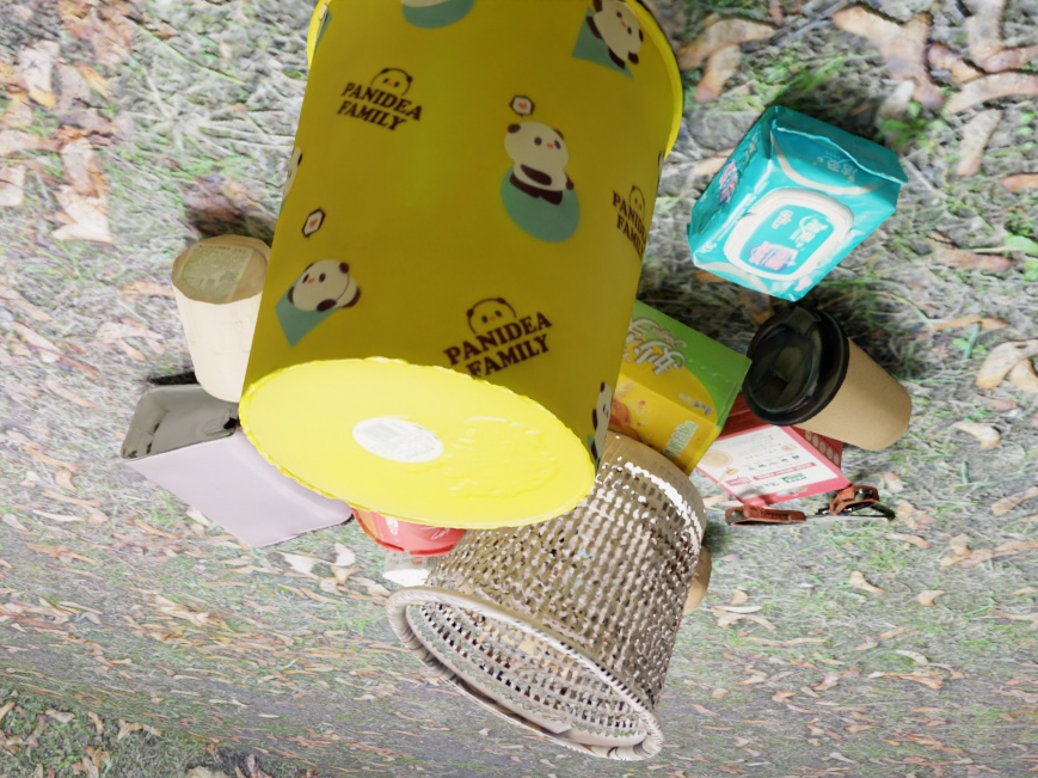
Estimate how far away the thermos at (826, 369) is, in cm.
84.7
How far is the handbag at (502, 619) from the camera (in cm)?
125.2
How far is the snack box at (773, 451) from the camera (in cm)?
98.2
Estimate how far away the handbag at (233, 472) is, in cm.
107.9
